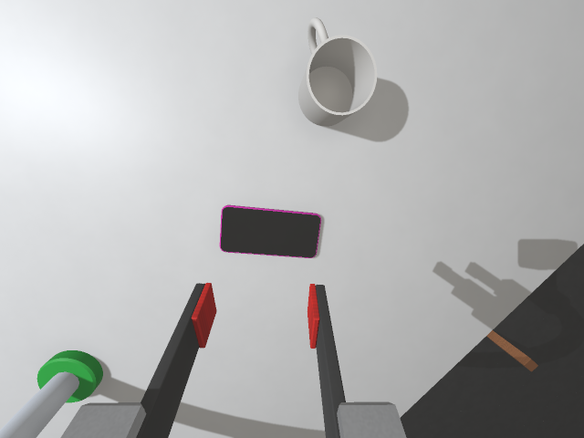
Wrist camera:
What's the as-the-crow-flies distance from the phone at column 269, row 232 to the mug at column 336, row 77?
A. 11.9 centimetres
B. 5.6 centimetres
C. 2.6 centimetres
D. 25.1 centimetres
Answer:
D
Depth reading at the mug at column 336, row 77?
A. 33.9 centimetres
B. 50.9 centimetres
Answer:
A
I want to know how far the spot at pixel column 69, row 70 is from the camera.
A. 14.3 centimetres
B. 31.2 centimetres
Answer:
B
